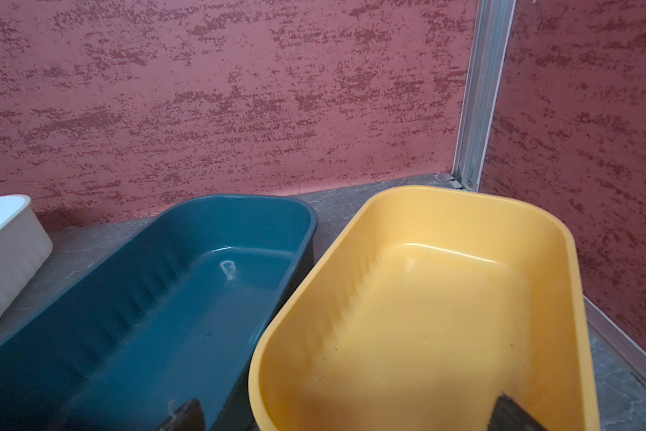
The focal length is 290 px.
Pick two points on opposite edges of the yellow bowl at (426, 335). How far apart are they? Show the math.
True size ≈ 17.7 cm
Edges: (249, 377), (587, 336)
Size in pixels = √((587 − 249)² + (377 − 336)²) = 340 px
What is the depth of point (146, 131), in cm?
39.4
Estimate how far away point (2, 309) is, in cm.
29.3
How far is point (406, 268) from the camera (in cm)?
29.4
